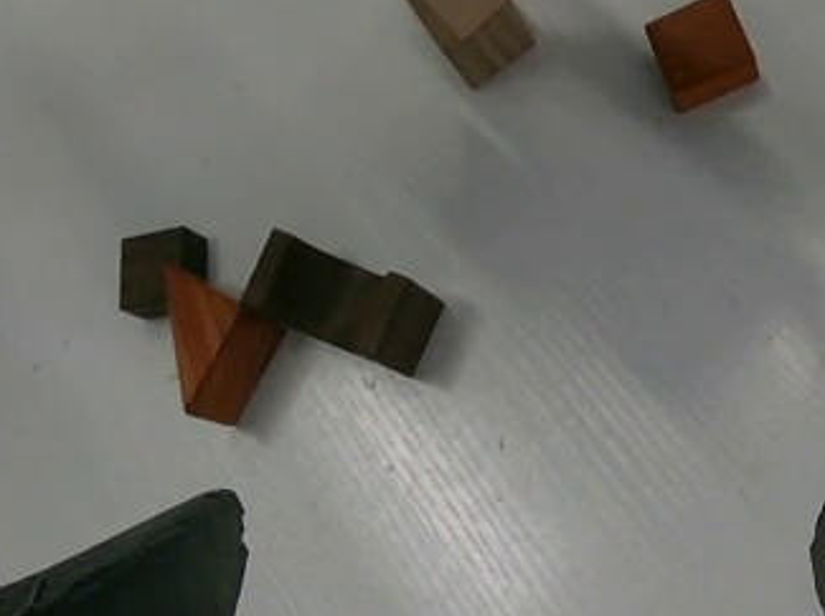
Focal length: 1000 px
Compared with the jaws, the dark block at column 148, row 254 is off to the left.
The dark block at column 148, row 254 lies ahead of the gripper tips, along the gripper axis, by 20.4 cm.
